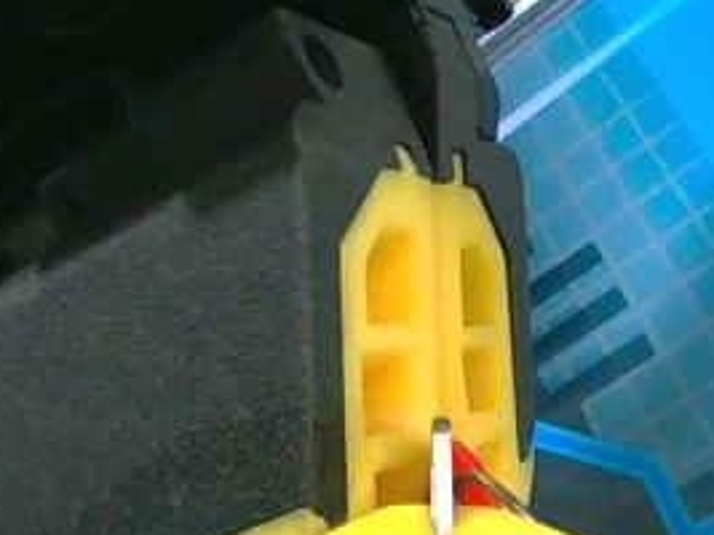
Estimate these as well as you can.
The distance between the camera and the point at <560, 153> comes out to 84 cm.
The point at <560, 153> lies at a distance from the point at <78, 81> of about 76 cm.
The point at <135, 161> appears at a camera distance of 11 cm.
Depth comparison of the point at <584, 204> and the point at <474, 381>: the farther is the point at <584, 204>.
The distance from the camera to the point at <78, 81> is 11 cm.
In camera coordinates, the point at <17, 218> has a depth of 12 cm.
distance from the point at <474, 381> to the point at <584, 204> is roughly 70 cm
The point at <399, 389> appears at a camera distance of 11 cm.
